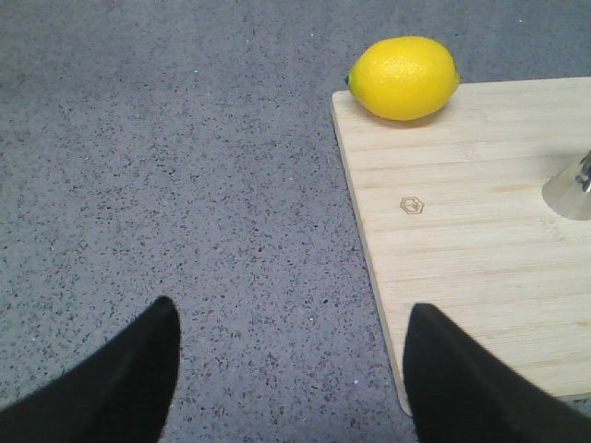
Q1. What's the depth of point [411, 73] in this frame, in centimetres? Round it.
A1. About 35 cm

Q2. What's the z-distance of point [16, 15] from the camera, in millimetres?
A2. About 519 mm

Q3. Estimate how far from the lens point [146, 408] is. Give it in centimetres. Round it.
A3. About 9 cm

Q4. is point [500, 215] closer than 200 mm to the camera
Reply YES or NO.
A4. NO

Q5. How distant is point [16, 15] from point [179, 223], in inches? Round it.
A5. About 14 in

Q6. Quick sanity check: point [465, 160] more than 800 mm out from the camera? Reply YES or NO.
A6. NO

